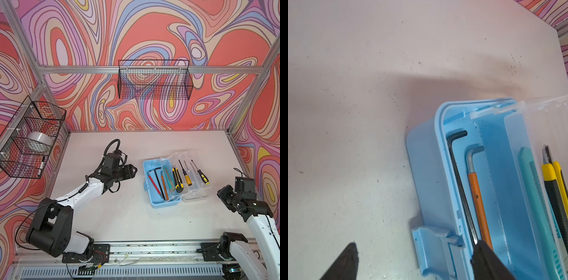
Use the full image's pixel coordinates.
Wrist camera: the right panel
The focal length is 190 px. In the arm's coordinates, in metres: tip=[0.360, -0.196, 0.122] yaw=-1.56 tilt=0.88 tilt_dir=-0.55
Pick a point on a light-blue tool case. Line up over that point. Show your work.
Light-blue tool case: at (423, 159)
Spot straight below the gripper: (349, 227)
Gap right in the picture ≈ 0.059 m
Gap up in the picture ≈ 0.059 m
Picture right, in the arm's axes = (cos(yaw), sin(yaw)) = (cos(-1.56), sin(-1.56)) = (0.011, -1.000)
Picture up, in the arm's axes = (-sin(yaw), cos(yaw)) = (1.000, 0.011)
Move = gap right × picture right + gap up × picture up = 0.059 × (0.011, -1.000) + 0.059 × (1.000, 0.011) = (0.060, -0.058) m
Goal = tip + move = (0.360, -0.196) + (0.060, -0.058) = (0.420, -0.254) m
Distance to move = √(0.060² + (-0.058)²) = 0.083 m
Lined up to begin with (within 0.02 m)? 0.083 ≥ 0.02, so no
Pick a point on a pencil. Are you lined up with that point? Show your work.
Pencil: at (480, 208)
Spot straight below the gripper: (349, 227)
Gap right in the picture ≈ 0.172 m
Gap up in the picture ≈ 0.011 m
Picture right, in the arm's axes = (cos(yaw), sin(yaw)) = (cos(-1.56), sin(-1.56)) = (0.011, -1.000)
Picture up, in the arm's axes = (-sin(yaw), cos(yaw)) = (1.000, 0.011)
Move = gap right × picture right + gap up × picture up = 0.172 × (0.011, -1.000) + 0.011 × (1.000, 0.011) = (0.013, -0.172) m
Goal = tip + move = (0.360, -0.196) + (0.013, -0.172) = (0.373, -0.368) m
Distance to move = √(0.013² + (-0.172)²) = 0.172 m
Lined up (within 0.02 m)? 0.172 ≥ 0.02, so no
